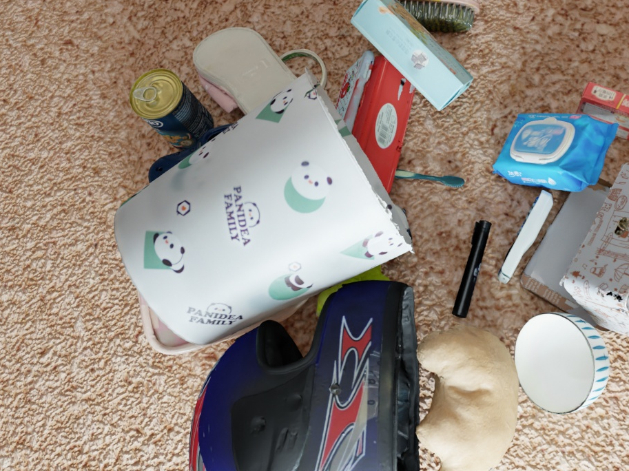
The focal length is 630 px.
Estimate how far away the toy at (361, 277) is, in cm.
83.3
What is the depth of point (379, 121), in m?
0.830
